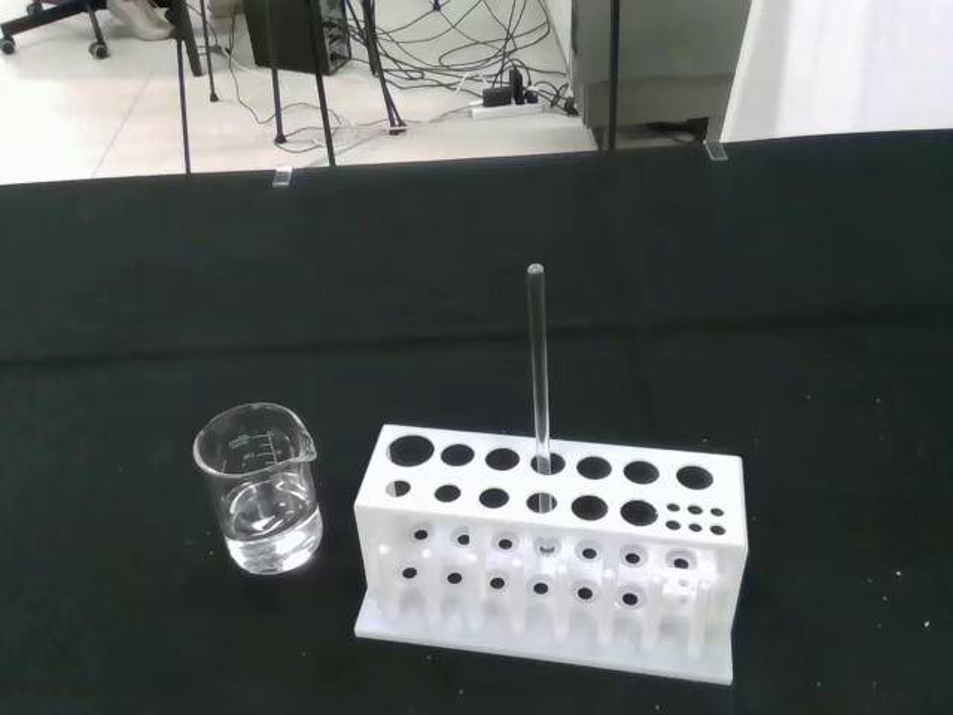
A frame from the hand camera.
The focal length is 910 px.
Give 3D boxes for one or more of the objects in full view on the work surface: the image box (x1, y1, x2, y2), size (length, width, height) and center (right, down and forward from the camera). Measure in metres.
glass beaker: [194, 404, 323, 573], [0.069, 0.067, 0.098], [-0.141, 0.088, 0.605] m

